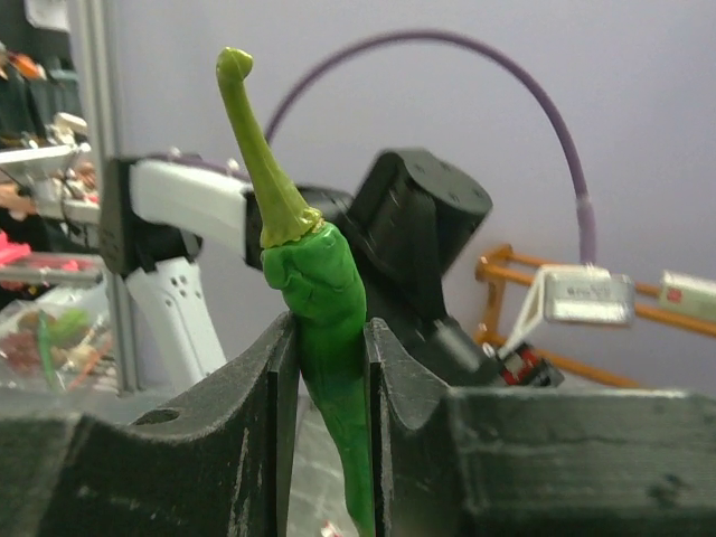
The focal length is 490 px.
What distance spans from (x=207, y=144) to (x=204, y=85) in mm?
82

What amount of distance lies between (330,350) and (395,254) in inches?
5.77

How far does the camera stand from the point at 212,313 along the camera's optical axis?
78.6cm

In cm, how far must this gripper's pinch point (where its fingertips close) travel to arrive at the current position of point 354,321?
1.6

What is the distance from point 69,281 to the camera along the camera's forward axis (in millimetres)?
1246

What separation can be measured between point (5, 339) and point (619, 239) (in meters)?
1.05

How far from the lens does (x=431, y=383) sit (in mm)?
91

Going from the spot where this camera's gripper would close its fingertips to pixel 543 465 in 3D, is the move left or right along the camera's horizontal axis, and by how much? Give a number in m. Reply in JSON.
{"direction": "right", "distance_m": 0.019}

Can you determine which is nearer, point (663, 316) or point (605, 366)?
point (663, 316)

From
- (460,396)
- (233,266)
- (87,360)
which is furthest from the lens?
(87,360)

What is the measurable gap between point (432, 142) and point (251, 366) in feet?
2.06

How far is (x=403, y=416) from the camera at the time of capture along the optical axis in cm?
6.9

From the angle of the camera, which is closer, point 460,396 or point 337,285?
point 460,396

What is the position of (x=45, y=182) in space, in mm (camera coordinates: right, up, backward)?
(-597, 163, -911)

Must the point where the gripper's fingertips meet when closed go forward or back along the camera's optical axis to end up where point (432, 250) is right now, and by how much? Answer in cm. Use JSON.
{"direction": "forward", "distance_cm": 12.0}

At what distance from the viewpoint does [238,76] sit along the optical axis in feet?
0.34

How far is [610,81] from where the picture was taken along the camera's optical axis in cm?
64.1

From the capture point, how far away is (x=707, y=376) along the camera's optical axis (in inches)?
30.64

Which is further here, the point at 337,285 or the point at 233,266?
the point at 233,266

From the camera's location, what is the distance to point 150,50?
0.67 meters

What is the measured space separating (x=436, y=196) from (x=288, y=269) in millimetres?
152

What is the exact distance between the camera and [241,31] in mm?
657

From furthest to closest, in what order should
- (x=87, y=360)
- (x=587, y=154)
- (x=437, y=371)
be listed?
(x=87, y=360)
(x=587, y=154)
(x=437, y=371)

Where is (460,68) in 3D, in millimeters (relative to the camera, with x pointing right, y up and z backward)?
(138, 269, -652)

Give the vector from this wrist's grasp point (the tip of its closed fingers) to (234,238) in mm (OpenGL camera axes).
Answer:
(-87, 41, -221)

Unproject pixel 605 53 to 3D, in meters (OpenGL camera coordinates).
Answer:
(0.324, 0.282, -0.633)

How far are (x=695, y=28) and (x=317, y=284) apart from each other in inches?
28.76
